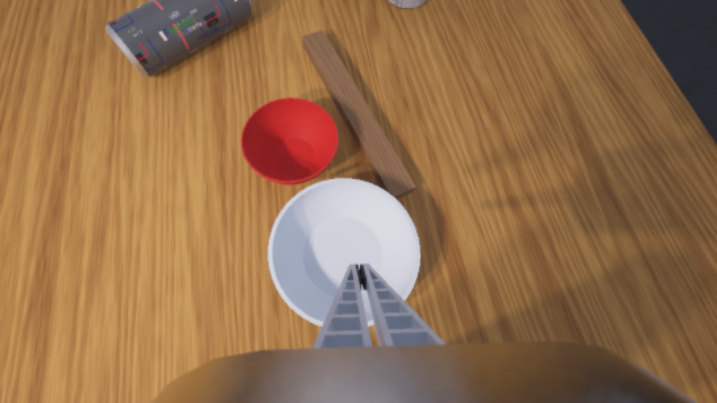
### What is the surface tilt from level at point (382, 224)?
45 degrees

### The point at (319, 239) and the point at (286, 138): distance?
10.1cm

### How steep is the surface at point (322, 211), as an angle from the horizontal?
43 degrees

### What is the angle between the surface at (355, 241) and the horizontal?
0 degrees

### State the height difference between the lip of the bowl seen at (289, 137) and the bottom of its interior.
3.4cm

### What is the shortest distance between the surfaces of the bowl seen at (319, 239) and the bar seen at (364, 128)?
1.3cm

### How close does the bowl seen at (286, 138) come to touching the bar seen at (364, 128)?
2.7cm

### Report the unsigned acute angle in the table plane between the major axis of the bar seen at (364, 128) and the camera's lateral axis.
63 degrees

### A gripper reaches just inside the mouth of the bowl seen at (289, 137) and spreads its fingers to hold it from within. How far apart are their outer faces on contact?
7.8cm

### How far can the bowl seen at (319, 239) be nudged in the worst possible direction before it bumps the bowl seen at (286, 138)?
0.5cm

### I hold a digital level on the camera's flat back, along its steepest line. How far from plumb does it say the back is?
70 degrees

